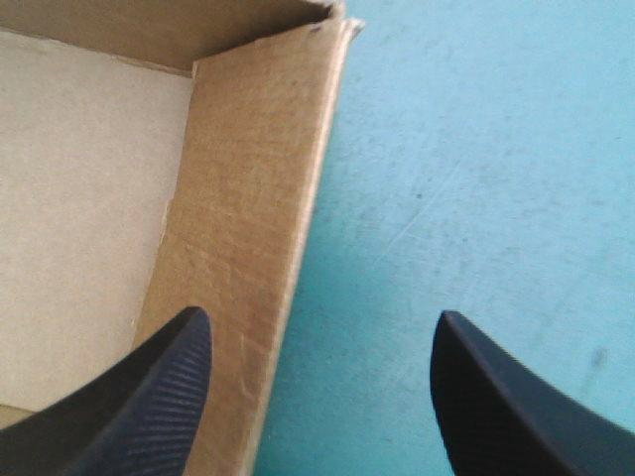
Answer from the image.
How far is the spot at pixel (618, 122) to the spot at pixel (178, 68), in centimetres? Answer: 21.1
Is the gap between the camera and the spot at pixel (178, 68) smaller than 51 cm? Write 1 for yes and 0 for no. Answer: 1
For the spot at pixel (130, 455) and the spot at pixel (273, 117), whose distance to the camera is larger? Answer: spot at pixel (273, 117)
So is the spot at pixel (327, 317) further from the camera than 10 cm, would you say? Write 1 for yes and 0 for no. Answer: 1
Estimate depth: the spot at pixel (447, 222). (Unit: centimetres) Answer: 23.9
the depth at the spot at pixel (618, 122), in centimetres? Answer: 23.6
